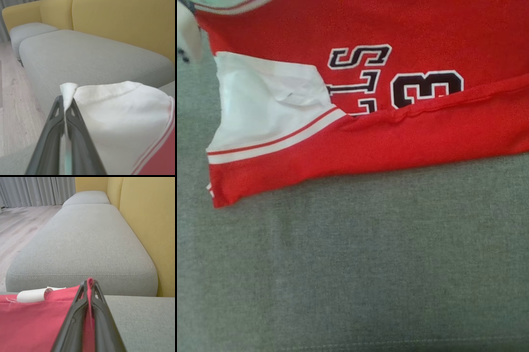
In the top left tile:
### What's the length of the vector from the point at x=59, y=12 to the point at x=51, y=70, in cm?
~123.0 centimetres

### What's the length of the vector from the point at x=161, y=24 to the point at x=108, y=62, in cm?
~32.6 centimetres

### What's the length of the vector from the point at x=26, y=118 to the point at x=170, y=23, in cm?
~91.0 centimetres

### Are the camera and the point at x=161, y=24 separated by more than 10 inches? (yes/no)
yes

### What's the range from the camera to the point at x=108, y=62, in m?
Roughly 0.555 metres.

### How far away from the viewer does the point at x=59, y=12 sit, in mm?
About 1481 millimetres from the camera.

